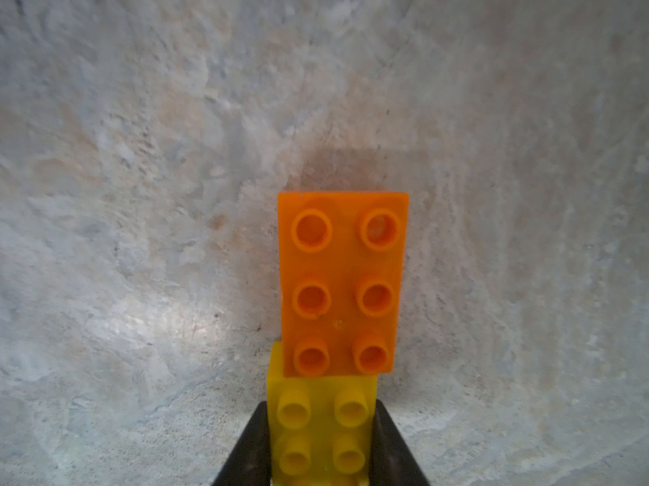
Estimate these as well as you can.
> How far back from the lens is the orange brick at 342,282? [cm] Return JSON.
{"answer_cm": 6.8}
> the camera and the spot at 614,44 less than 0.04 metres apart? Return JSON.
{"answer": false}
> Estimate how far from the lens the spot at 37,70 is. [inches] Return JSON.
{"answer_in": 2.8}
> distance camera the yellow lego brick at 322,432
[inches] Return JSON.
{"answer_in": 3.1}
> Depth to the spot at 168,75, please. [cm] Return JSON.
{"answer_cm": 7.4}
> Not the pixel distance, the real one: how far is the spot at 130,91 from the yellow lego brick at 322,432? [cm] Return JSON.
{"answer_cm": 10.4}
